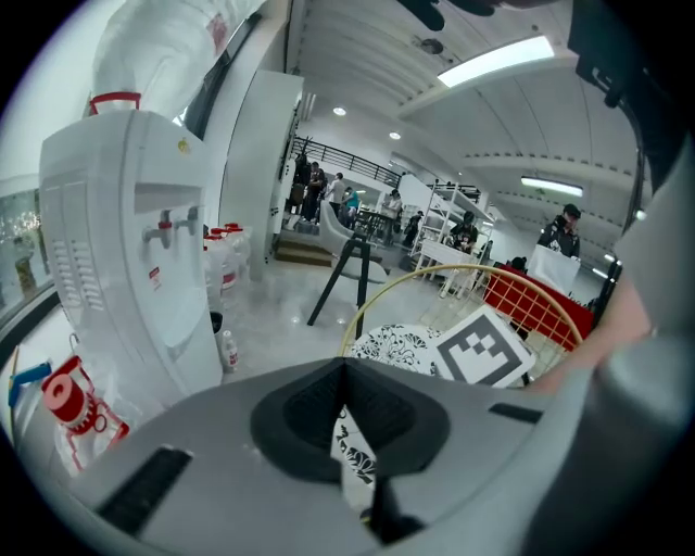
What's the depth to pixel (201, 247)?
~38.2 cm

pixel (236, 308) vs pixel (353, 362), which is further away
pixel (236, 308)

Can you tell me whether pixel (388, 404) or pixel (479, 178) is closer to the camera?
pixel (388, 404)

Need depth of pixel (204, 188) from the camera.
~31.8 cm

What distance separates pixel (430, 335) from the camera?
~41.7 cm

